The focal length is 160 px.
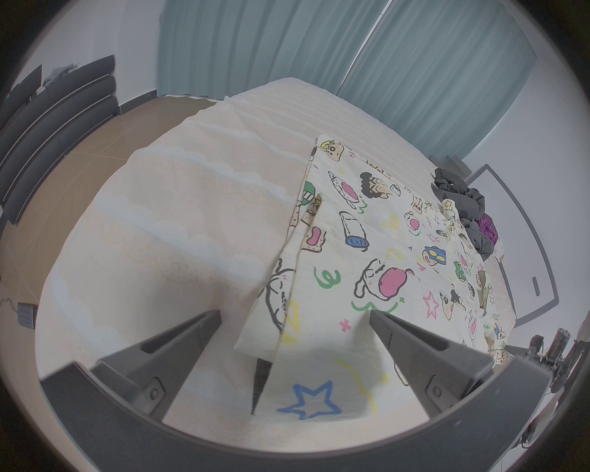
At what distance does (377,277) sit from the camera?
0.104 m

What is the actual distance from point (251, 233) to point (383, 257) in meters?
0.100

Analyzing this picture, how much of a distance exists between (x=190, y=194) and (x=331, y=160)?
0.184 metres

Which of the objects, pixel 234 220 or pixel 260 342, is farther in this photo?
pixel 234 220

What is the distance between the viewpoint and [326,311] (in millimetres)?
81

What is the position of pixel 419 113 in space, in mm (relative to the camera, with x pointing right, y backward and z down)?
(1145, -985, -1118)

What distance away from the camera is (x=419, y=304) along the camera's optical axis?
0.328ft

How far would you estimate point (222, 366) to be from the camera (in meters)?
0.061

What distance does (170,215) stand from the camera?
9.3 centimetres

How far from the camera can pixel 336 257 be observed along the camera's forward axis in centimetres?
10.4

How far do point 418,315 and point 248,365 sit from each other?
0.124m

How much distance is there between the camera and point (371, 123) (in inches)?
25.26

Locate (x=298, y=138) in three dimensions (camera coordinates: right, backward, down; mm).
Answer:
(7, -224, -151)

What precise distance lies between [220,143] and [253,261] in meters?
0.144

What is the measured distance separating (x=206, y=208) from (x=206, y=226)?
0.016 meters

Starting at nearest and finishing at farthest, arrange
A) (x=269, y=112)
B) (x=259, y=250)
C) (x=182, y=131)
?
(x=259, y=250) → (x=182, y=131) → (x=269, y=112)

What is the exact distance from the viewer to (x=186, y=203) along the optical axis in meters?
0.102

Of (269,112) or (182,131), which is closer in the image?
(182,131)

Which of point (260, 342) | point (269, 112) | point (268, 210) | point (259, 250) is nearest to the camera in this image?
point (260, 342)

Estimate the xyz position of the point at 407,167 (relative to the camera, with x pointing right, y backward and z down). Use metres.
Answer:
(0.356, -0.414, -0.215)

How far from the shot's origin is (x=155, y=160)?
11.4 centimetres

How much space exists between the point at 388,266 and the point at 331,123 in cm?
38.8

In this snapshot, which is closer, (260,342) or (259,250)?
(260,342)
